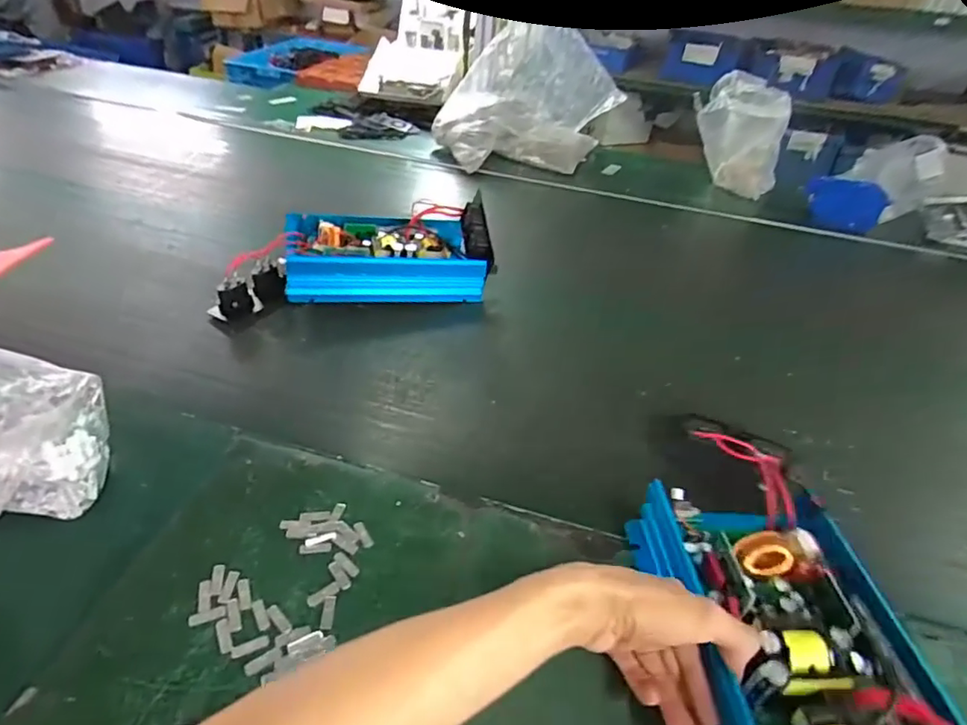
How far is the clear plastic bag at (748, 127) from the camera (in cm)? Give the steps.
Edge pixels: (743, 71), (743, 197)
Real size ≈ 24.2 cm
Size in the image = 197 − 71 = 126 px
Focal length ≈ 570 px
Depth = focal length × real size / size in the image = 570 × 24.2 / 126 = 109.5 cm
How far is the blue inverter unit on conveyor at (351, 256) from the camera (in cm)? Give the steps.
Edge pixels: (216, 287), (494, 253)
Real size ≈ 39.4 cm
Size in the image = √((494 − 216)² + (287 − 253)²) = 280 px
Depth = focal length × real size / size in the image = 570 × 39.4 / 280 = 80.2 cm
